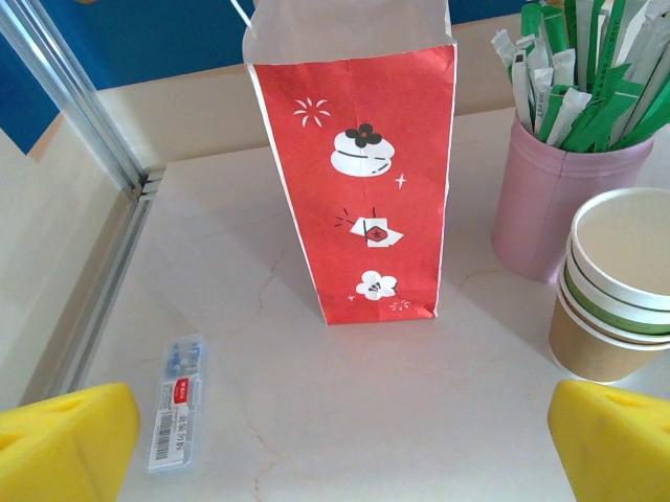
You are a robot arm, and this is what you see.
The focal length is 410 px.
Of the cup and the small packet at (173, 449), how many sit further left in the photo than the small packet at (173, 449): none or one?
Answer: none
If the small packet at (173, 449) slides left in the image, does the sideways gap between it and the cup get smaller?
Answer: no
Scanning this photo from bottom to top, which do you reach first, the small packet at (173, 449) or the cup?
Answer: the small packet
